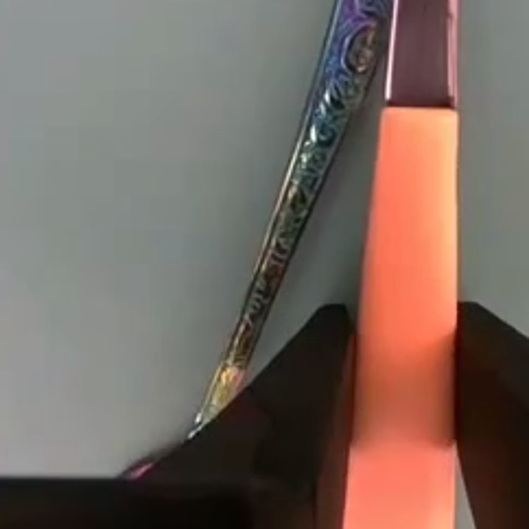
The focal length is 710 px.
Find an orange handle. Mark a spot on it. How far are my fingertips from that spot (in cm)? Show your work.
Where the fingertips would meet: pixel (395, 333), depth ≈ 11.0 cm
Orange handle: pixel (398, 508), depth ≈ 9.0 cm
Ahead = object depth - fingertip depth = 9.0 - 11.0 = -2.0 cm
Right of the fingertips ≈ -0.1 cm
Down from the fingertips ≈ 1.9 cm
Distance = sqrt(ahead^2 + right^2 + down^2) = sqrt((-2.0)^2 + (-0.1)^2 + 1.9^2) = 2.8 cm
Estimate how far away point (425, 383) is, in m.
0.091
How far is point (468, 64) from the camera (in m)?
0.093
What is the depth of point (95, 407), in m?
0.107
